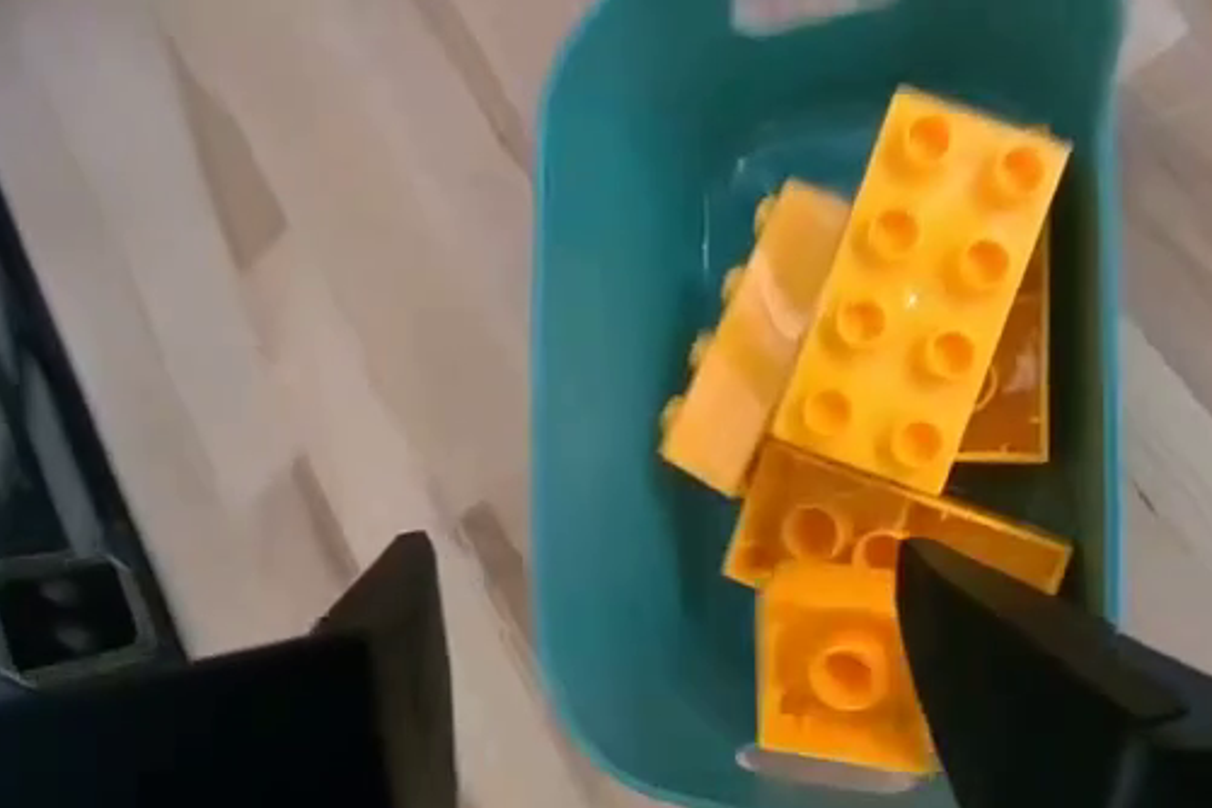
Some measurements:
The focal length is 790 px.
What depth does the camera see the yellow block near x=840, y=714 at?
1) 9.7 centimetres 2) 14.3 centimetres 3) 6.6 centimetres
2) 14.3 centimetres

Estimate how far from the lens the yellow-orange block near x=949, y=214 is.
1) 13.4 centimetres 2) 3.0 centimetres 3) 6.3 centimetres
1) 13.4 centimetres

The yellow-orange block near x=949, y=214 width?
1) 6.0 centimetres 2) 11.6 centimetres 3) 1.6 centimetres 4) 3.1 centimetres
4) 3.1 centimetres

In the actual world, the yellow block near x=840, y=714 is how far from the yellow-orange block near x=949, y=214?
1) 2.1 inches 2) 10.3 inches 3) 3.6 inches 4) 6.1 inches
3) 3.6 inches

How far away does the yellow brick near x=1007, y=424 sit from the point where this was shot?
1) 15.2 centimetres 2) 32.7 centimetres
1) 15.2 centimetres

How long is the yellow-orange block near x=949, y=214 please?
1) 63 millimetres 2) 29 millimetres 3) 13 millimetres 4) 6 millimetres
1) 63 millimetres

